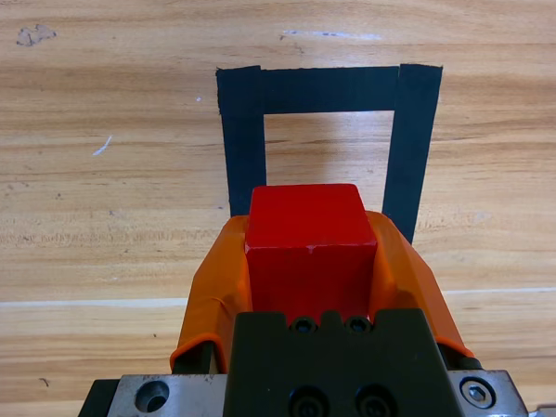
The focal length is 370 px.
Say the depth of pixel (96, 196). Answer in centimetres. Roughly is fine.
Estimated at 19 cm.
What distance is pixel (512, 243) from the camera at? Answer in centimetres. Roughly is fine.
21 cm or so.
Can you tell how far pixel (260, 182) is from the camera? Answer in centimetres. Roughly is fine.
I'd estimate 19 cm.
